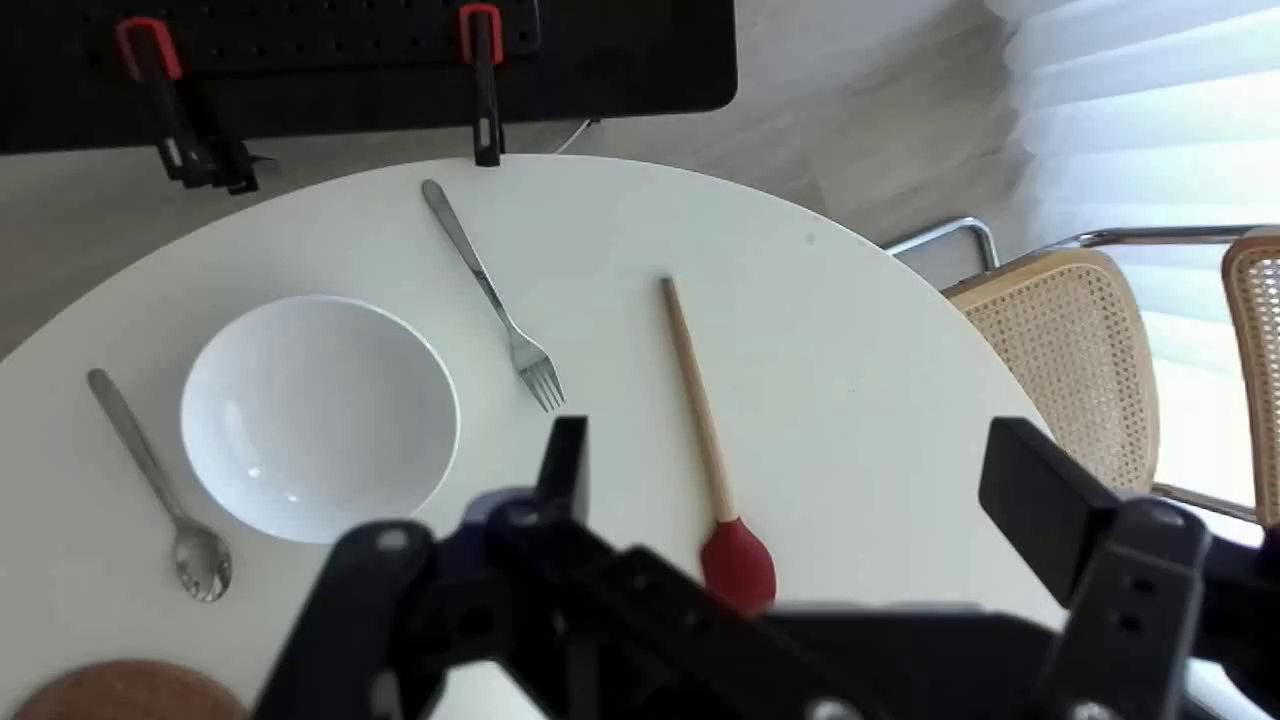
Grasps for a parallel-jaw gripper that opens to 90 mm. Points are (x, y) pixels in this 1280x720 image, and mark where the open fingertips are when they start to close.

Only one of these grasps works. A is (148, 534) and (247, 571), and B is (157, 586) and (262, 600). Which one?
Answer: A

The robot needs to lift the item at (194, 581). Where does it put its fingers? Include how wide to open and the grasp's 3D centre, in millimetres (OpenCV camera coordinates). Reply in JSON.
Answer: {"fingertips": [[156, 549], [236, 565]], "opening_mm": 56, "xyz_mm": [-338, 148, 554]}

